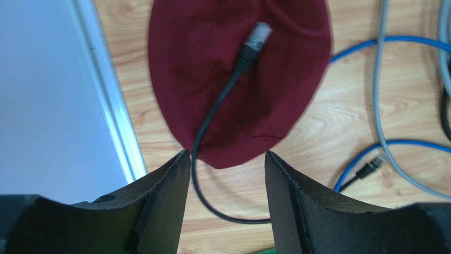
Operator: Which sideways move, left or right, lines the gripper up with the metal rail at [109, 101]?
A: left
B: right
Robot: A: left
Operator: If the maroon cloth at [222, 79] marks the destination, how far should the metal rail at [109, 101] travel left/right, up/down and forward/back as the camera sees it?
A: left by 14 centimeters, up by 1 centimeter and back by 6 centimeters
B: right by 14 centimeters, up by 1 centimeter and back by 6 centimeters
Robot: B: right by 14 centimeters, up by 1 centimeter and back by 6 centimeters
